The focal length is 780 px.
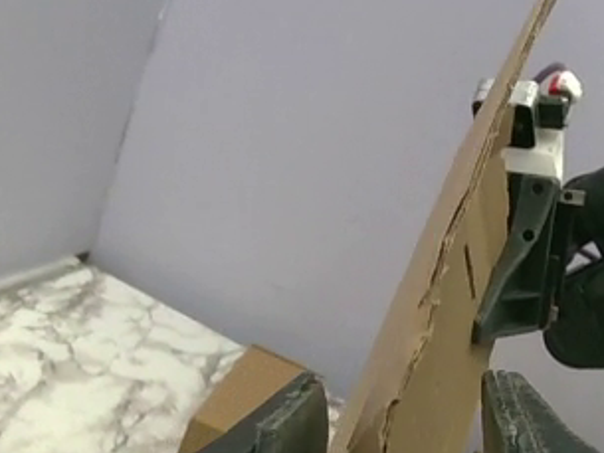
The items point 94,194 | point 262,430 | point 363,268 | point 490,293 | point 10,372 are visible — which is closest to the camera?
point 262,430

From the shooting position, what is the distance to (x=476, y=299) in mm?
443

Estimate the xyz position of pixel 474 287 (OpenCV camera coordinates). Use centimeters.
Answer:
(10.0, 3.6, 44.2)

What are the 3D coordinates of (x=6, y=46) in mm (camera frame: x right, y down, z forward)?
(-272, -167, 804)

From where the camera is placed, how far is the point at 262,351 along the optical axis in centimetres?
89.1

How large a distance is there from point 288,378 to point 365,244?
0.203 m

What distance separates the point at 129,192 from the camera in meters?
1.071

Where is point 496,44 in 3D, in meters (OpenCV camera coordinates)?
(0.216, -0.202, 0.858)

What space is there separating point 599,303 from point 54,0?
605 millimetres

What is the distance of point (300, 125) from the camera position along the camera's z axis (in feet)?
3.162

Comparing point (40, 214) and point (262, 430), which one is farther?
point (40, 214)

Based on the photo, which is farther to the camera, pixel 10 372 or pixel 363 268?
pixel 363 268

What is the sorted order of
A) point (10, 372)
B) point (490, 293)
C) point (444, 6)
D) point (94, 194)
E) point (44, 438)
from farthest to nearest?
point (94, 194)
point (444, 6)
point (10, 372)
point (44, 438)
point (490, 293)

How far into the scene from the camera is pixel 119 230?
3.566 feet

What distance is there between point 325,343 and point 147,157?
329 millimetres

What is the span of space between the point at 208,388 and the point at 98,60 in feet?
1.268

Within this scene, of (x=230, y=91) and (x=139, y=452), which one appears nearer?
(x=139, y=452)

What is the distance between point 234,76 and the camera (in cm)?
98.4

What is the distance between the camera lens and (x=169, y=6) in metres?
0.999

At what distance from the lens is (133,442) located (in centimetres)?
74.8

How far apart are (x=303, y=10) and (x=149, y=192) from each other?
31.2cm

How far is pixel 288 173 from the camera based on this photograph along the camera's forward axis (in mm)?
981

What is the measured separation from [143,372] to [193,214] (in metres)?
0.249
